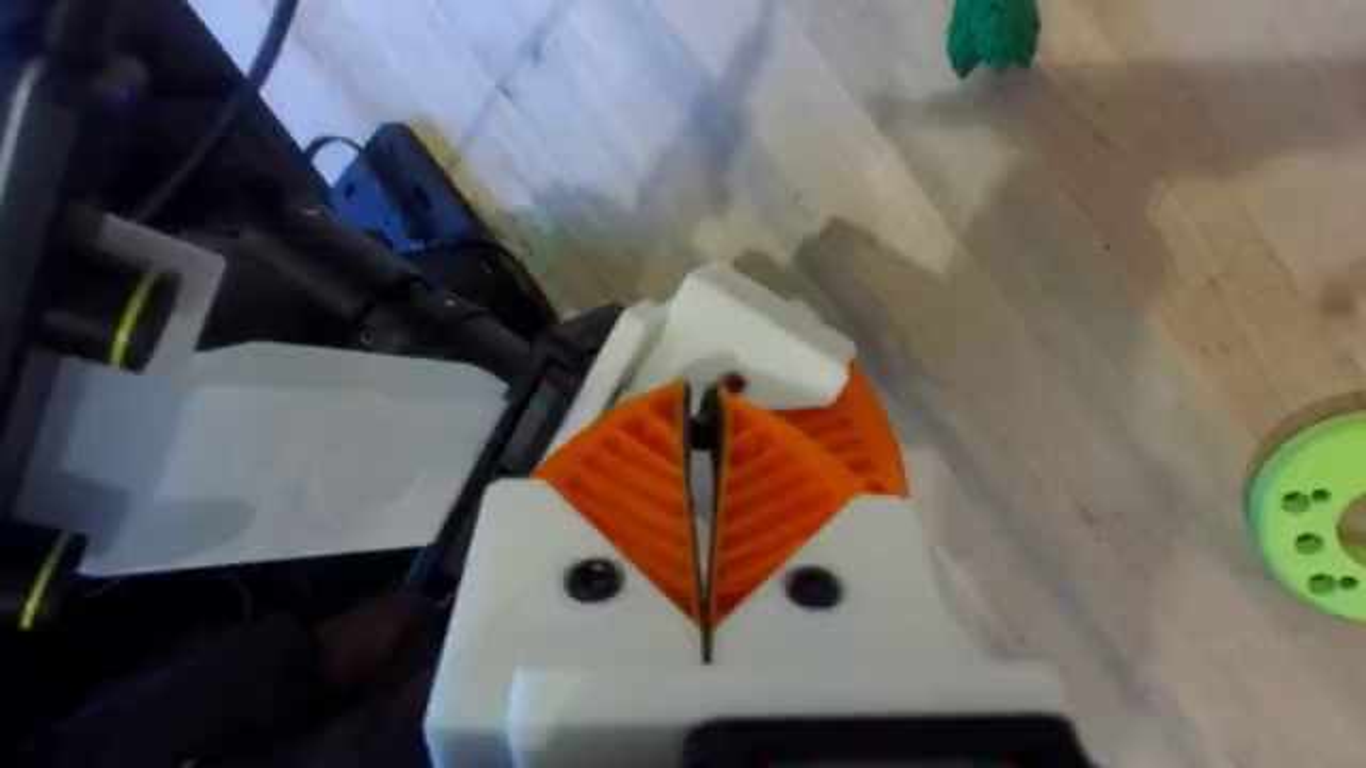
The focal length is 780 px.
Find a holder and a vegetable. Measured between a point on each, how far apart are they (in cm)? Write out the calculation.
Holder: at (1277, 525), depth ≈ 31.9 cm
Vegetable: at (993, 33), depth ≈ 30.0 cm
Gap in the image plane ≈ 23.0 cm
Depth gap = 31.9 − 30.0 = 1.9 cm
Distance = √(gap in the image plane² + depth gap²) = √(23.0² + 1.9²) = 23.1 cm
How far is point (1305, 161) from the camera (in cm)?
29.9
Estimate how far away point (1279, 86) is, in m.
0.295
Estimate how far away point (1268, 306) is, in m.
0.316
